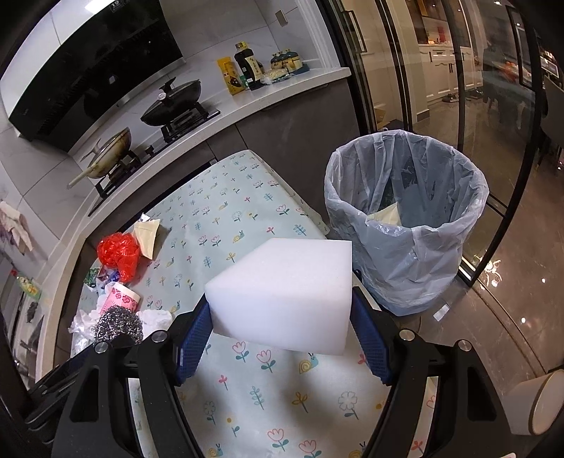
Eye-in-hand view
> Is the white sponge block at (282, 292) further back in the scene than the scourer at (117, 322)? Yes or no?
No
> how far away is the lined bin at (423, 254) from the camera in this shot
Around 20.9 centimeters
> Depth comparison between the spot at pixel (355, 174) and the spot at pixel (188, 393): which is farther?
The spot at pixel (355, 174)
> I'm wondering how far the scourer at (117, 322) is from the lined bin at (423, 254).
Around 32.7 centimeters
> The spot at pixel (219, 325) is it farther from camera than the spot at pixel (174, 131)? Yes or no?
No
